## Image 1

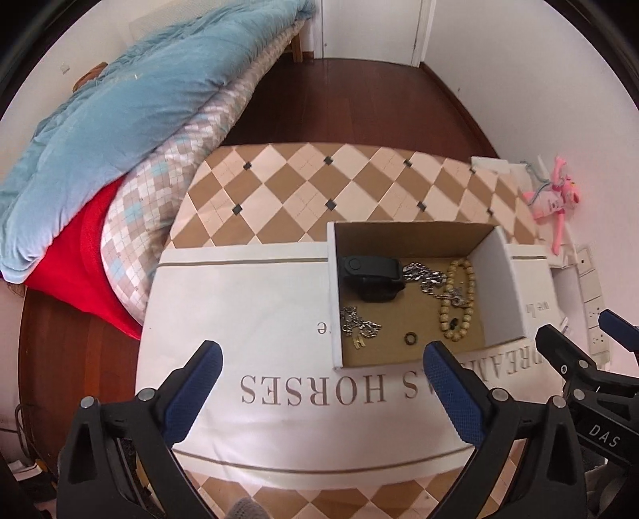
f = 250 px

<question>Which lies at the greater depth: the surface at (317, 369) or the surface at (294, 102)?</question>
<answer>As for the surface at (317, 369) and the surface at (294, 102), the farther away is the surface at (294, 102).</answer>
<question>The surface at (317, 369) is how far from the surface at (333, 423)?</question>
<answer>The direct distance between the surface at (333, 423) and the surface at (317, 369) works out to 0.058 m.</answer>
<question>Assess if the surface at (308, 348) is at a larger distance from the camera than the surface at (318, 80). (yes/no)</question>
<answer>no</answer>
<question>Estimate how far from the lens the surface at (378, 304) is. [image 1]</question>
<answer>Seen from the camera, the surface at (378, 304) lies at a depth of 0.248 m.</answer>
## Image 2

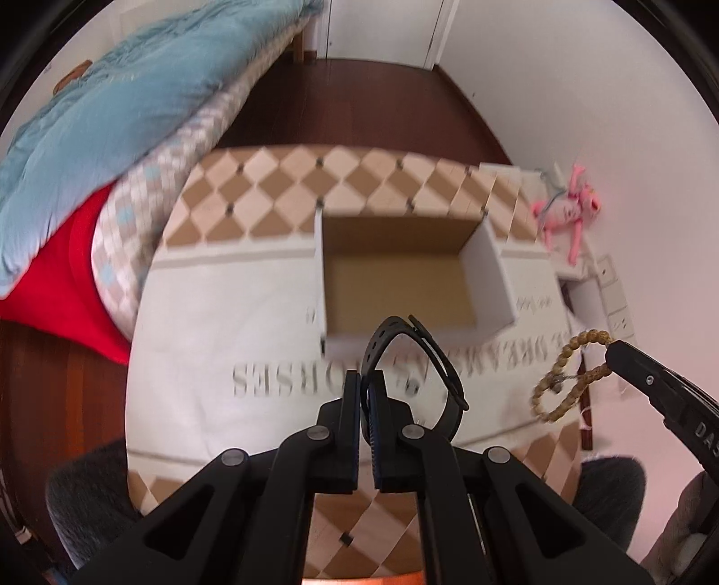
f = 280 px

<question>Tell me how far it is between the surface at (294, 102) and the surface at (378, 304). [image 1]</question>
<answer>The estimated distance from the surface at (378, 304) to the surface at (294, 102) is 1.379 m.</answer>
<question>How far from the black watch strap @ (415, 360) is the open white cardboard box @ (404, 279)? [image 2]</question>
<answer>Between the open white cardboard box @ (404, 279) and the black watch strap @ (415, 360), the distance is 0.091 m.</answer>
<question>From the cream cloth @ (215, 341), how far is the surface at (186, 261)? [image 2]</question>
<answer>The distance of the cream cloth @ (215, 341) from the surface at (186, 261) is about 0.112 m.</answer>
